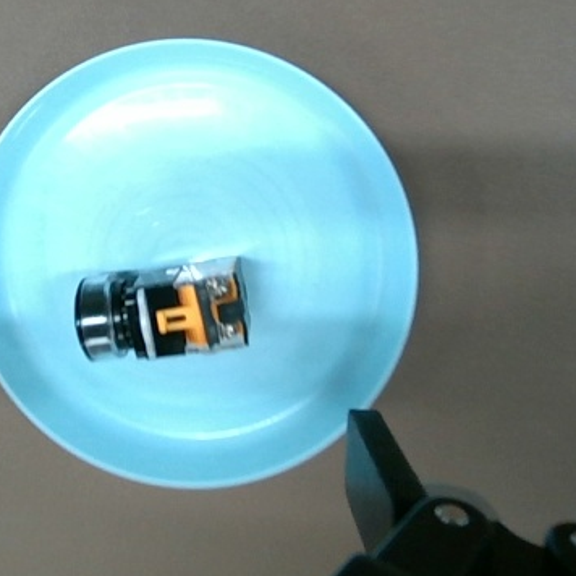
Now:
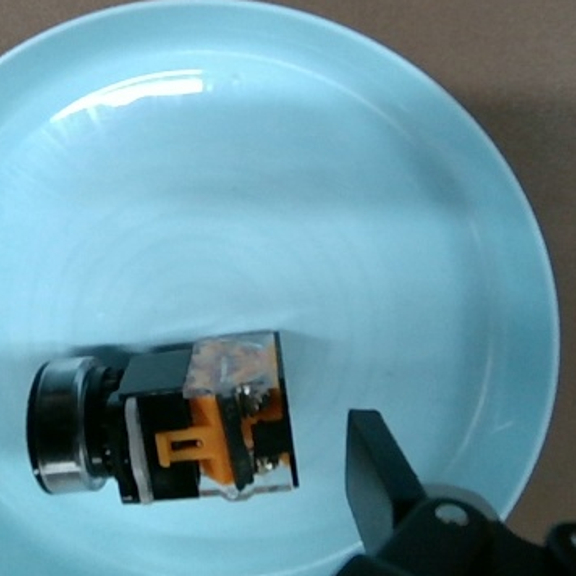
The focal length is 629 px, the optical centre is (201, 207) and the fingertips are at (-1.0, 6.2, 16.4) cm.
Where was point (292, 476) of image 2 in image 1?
[243, 338]
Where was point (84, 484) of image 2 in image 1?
[114, 353]
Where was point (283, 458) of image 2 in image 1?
[238, 326]
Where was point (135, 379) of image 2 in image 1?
[143, 281]
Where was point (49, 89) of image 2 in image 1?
[86, 100]
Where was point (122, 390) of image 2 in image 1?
[135, 286]
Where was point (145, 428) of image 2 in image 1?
[150, 309]
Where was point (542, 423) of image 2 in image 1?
[403, 332]
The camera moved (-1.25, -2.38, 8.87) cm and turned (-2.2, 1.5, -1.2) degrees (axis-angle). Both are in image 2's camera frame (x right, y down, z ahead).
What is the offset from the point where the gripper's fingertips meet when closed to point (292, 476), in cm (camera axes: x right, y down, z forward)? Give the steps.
Match in image 1: (243, 338)
Lens distortion: small
With the camera's turn undone = (243, 338) rotated by (2.2, -1.5, 1.2) degrees = (224, 313)
Parallax in y = 313 − 476 = -163 px
Pixels from centre = 313 − 207 = 106 px
Depth = (focal length × move down − pixels from centre × move ahead) / parallax = (629 × (-2.38) − 106 × 8.87) / (-163) = (-1497.02 − 940.22) / (-163) = -2437.24 / (-163) = 15.0 cm
Right of the camera = (x − centre x) × depth / focal length = (292 − 201) × 15.0 / 629 = 2.2 cm
Down from the camera = (y − centre y) × depth / focal length = (476 − 207) × 15.0 / 629 = 6.4 cm
Offset = (right, down, depth) − fingertips = (2.2, 6.4, 15.0) − (-1.0, 6.2, 16.4) = (3.2, 0.2, -1.4) cm
Between the fingers? maybe
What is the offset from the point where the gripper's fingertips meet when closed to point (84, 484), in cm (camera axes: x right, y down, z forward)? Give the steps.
Match in image 1: (114, 353)
Lens distortion: small
With the camera's turn undone = (114, 353) rotated by (2.2, -1.5, 1.2) degrees = (95, 326)
Parallax in y = 326 − 484 = -158 px
Pixels from centre = 326 − 207 = 119 px
Depth = (focal length × move down − pixels from centre × move ahead) / parallax = (629 × (-2.38) − 119 × 8.87) / (-158) = (-1497.02 − 1055.53) / (-158) = -2552.55 / (-158) = 16.2 cm
Right of the camera = (x − centre x) × depth / focal length = (84 − 201) × 16.2 / 629 = -3.0 cm
Down from the camera = (y − centre y) × depth / focal length = (484 − 207) × 16.2 / 629 = 7.1 cm
Offset = (right, down, depth) − fingertips = (-3.0, 7.1, 16.2) − (-1.0, 6.2, 16.4) = (-2.0, 0.9, -0.2) cm
Between the fingers? yes
